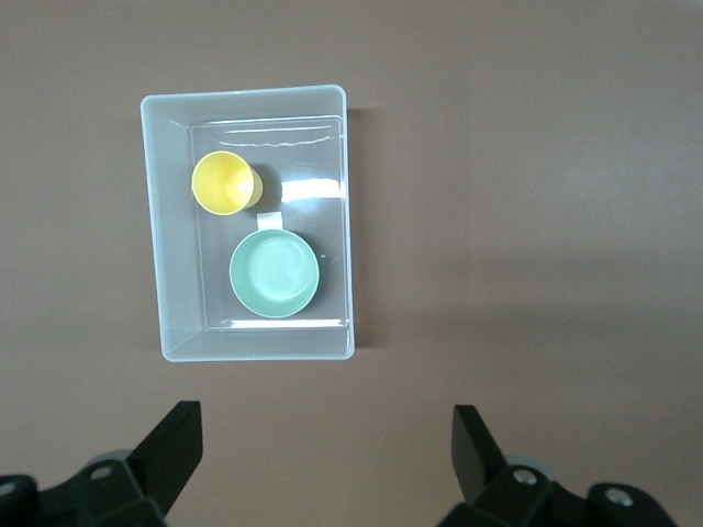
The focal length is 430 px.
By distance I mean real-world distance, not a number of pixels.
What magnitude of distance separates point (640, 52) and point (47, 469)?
105.0 cm

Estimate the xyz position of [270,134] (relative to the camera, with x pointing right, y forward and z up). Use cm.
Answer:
(-11.6, 58.7, 18.5)

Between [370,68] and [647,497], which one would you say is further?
[370,68]

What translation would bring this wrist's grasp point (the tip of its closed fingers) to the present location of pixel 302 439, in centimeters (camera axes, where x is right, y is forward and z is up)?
(-6.8, 47.3, -19.5)

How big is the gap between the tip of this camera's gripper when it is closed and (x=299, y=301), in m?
0.43

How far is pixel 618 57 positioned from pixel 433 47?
0.24 meters

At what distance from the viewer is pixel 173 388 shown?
0.64 m

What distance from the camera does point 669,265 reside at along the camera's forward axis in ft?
1.90

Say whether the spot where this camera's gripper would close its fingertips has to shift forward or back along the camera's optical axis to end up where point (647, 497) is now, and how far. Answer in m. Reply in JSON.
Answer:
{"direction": "back", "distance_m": 0.068}

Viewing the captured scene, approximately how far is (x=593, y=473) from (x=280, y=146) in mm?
653

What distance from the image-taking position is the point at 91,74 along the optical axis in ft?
1.93

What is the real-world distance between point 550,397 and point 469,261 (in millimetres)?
231

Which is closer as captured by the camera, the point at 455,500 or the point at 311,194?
the point at 311,194

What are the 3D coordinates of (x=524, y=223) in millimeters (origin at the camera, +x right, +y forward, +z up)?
(232, 581, 61)

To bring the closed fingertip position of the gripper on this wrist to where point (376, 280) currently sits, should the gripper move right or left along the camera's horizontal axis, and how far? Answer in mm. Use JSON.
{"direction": "right", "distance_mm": 40}

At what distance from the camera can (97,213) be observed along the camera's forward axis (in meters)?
0.61

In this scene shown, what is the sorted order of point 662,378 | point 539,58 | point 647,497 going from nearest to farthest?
point 647,497
point 539,58
point 662,378

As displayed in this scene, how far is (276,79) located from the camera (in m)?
0.58

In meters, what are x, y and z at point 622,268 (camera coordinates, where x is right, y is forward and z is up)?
(0.368, 0.581, 0.000)

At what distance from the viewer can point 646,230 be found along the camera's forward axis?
1.883 ft

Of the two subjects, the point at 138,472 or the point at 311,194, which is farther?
the point at 311,194

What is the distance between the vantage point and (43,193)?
2.011 feet

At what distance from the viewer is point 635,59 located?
55.0 centimetres

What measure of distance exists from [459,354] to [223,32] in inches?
21.76

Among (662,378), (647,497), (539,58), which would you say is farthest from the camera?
(662,378)

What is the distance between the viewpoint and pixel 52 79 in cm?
59.3

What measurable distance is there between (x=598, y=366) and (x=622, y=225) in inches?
7.84
